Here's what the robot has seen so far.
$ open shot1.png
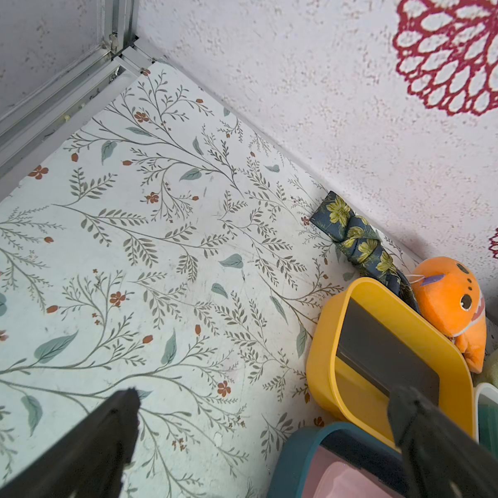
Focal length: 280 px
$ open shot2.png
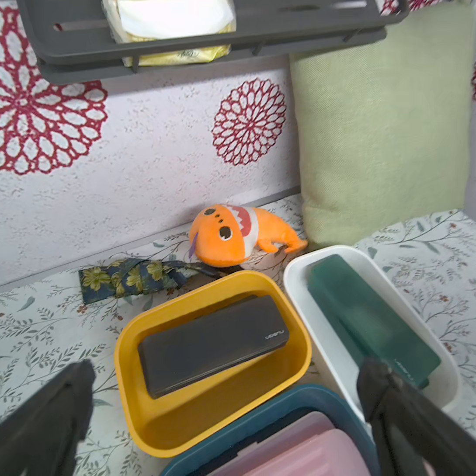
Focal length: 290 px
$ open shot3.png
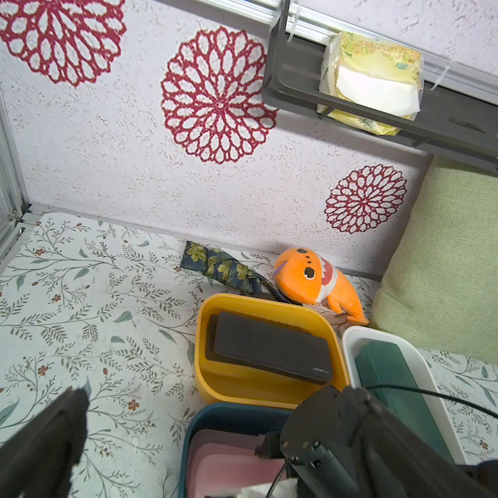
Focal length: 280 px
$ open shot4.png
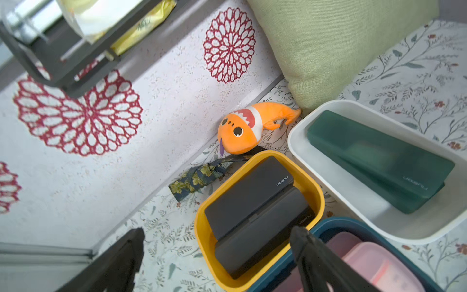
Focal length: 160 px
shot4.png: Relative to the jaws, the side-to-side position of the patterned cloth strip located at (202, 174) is 2.1 inches left.
